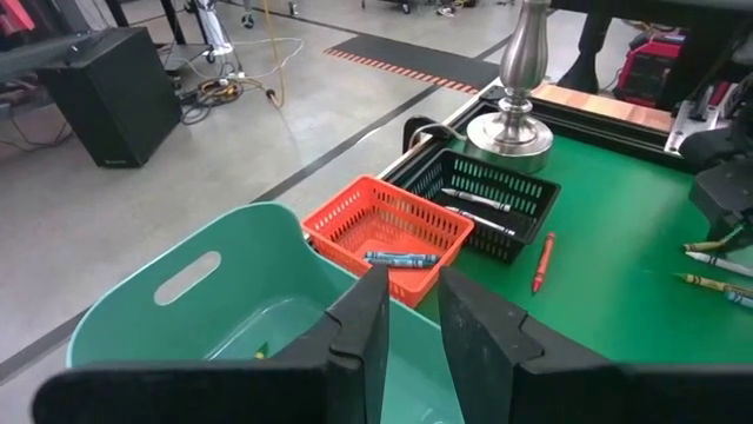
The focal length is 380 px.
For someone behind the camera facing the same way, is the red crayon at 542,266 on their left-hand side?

no

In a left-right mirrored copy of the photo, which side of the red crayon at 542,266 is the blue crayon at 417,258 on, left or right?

right

